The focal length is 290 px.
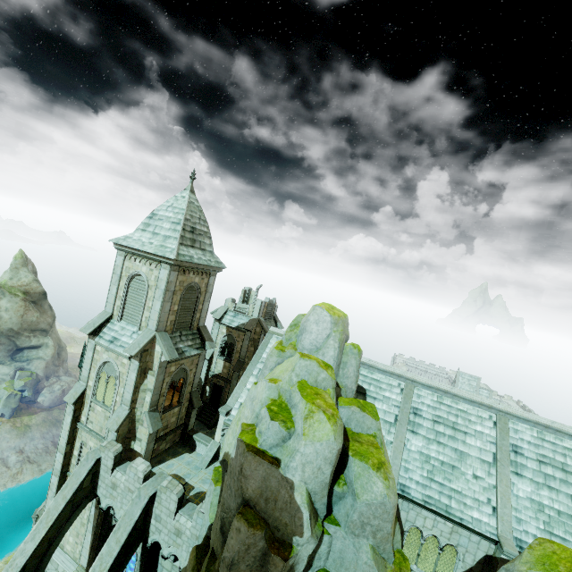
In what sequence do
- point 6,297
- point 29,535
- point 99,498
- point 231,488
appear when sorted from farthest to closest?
point 6,297 > point 99,498 > point 29,535 > point 231,488

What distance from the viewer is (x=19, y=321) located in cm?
5769

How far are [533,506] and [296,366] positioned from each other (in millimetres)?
17228

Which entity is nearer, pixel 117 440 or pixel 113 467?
pixel 113 467

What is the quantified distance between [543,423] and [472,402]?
4157 mm

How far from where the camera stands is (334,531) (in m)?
10.1

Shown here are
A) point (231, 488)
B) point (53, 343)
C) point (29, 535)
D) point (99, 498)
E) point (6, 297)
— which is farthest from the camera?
point (53, 343)

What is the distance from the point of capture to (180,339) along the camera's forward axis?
20.3 m

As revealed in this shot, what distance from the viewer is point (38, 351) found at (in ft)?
198

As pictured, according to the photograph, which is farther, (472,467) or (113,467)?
(472,467)

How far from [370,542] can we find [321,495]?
2.39 metres

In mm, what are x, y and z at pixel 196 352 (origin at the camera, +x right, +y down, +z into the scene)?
(-6644, 4925, 21156)

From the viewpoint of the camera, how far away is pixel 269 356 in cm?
1490

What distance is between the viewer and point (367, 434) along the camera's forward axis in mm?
11703

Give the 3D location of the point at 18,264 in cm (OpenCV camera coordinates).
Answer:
(-5540, -453, 5919)

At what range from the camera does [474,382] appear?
75.2m

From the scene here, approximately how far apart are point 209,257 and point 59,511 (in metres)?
16.7

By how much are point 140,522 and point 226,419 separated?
7335mm

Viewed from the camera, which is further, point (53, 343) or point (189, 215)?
point (53, 343)

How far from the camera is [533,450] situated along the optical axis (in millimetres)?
18141

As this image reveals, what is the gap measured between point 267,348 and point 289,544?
16220 mm

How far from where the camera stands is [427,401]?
68.0 ft

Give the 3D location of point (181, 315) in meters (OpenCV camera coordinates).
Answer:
(-7.41, 2.07, 20.36)
